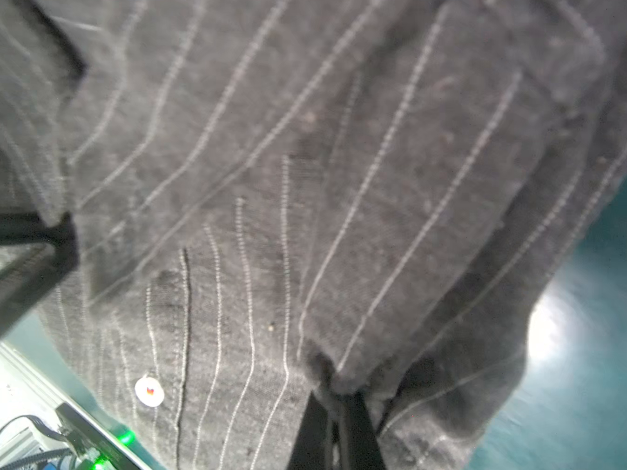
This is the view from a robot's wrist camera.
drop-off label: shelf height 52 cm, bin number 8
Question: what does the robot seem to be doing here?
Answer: it seems to be handling a piece of clothing, maybe to fold or straighten it.

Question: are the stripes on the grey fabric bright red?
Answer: no, the stripes on the grey fabric are white.

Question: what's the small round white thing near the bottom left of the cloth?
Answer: it looks like a button

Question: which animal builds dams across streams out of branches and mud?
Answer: beavers build dams out of branches and mud.

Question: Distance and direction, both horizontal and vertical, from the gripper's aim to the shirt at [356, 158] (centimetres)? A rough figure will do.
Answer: Roughly 1 cm right and 7 cm up.

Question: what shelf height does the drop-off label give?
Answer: the label gives a shelf height of 52 cm.

